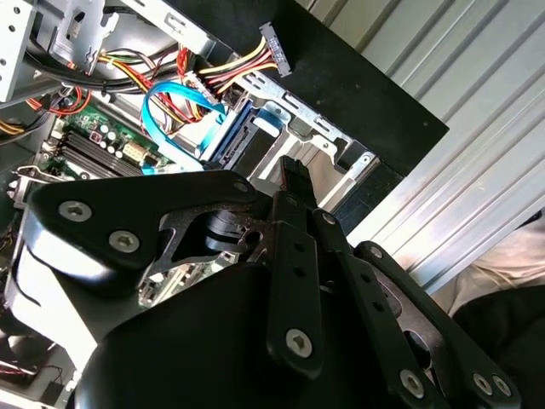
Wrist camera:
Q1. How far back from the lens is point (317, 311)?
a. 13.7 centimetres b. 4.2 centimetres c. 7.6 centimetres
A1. c. 7.6 centimetres

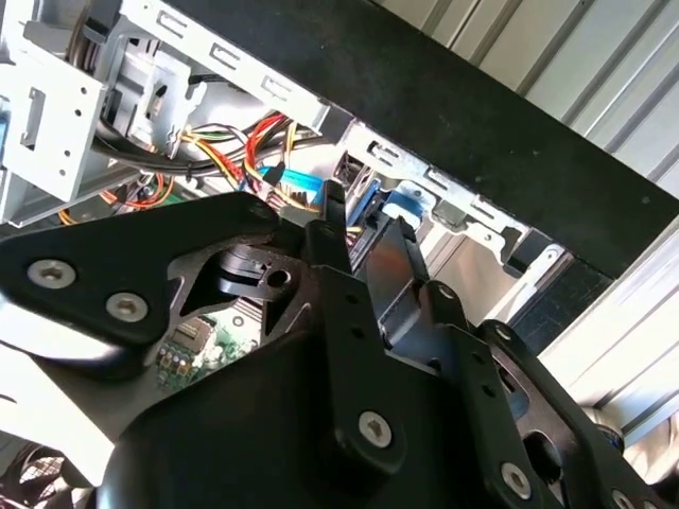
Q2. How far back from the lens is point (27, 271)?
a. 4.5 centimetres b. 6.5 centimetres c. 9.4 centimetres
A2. b. 6.5 centimetres

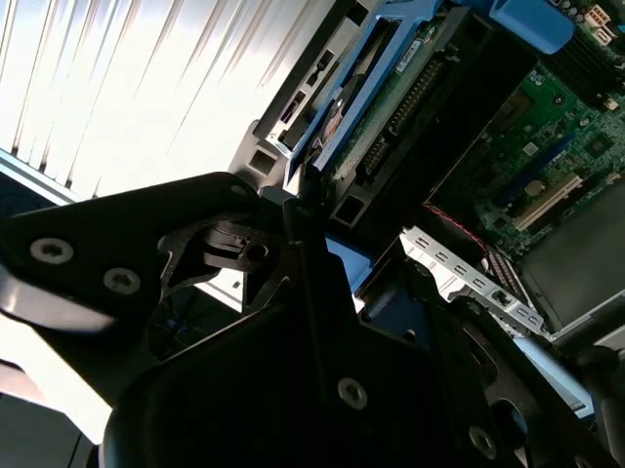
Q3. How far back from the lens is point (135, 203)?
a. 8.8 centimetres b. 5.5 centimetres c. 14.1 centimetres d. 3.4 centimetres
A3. a. 8.8 centimetres

